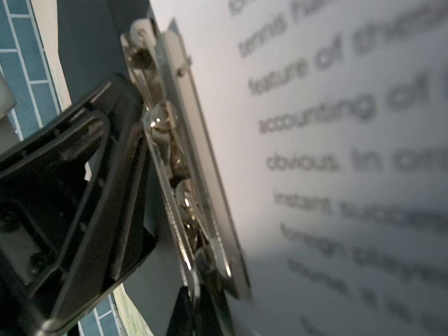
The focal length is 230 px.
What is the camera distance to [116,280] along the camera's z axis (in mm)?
113

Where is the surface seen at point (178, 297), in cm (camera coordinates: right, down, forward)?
(-1.8, 4.5, 8.5)

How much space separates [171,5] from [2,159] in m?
0.100

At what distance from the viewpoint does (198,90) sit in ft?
0.202

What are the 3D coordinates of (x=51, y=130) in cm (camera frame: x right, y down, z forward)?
(-7.7, -1.6, 9.2)

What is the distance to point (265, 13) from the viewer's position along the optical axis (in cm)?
4.3

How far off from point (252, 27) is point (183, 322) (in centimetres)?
7.8

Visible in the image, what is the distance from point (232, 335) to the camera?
0.086m

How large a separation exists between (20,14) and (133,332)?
0.617m

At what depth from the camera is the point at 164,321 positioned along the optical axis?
168 mm

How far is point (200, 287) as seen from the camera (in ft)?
0.284

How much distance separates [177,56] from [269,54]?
2.8cm

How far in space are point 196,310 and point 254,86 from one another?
69 millimetres

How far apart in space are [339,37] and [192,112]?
0.038 metres

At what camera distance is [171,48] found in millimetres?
60

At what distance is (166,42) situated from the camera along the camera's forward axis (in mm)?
60

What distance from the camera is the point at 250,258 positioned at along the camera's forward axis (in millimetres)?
70

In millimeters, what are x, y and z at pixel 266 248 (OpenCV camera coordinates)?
(11, 20, 64)
